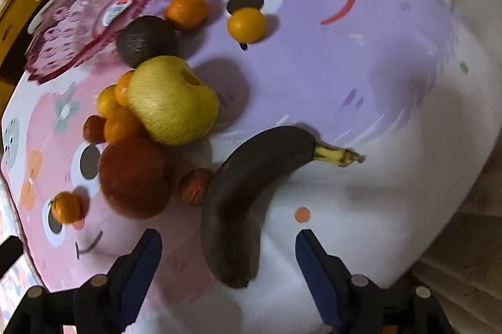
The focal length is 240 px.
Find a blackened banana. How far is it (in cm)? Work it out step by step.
Position in the image: (247, 202)
Opposite edges: (204, 257), (315, 137)
Apparent span = √((315 − 204)² + (257 − 137)²) = 163 px
Real span ≈ 12.0 cm
Depth = focal length × real span ÷ apparent span = 240 × 12.0 ÷ 163 = 17.7 cm
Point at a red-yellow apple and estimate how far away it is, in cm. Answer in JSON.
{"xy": [134, 176], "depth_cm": 15.8}
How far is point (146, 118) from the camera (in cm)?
15.2
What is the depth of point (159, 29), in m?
0.178
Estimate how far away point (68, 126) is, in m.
0.266
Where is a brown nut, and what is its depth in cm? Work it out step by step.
Position in the image: (195, 189)
Opposite edges: (186, 202), (201, 168)
Apparent span = √((201 − 186)² + (202 − 168)²) = 37 px
Real span ≈ 2.9 cm
Depth = focal length × real span ÷ apparent span = 240 × 2.9 ÷ 37 = 18.8 cm
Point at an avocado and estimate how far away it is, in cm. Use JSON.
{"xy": [146, 40], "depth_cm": 17.6}
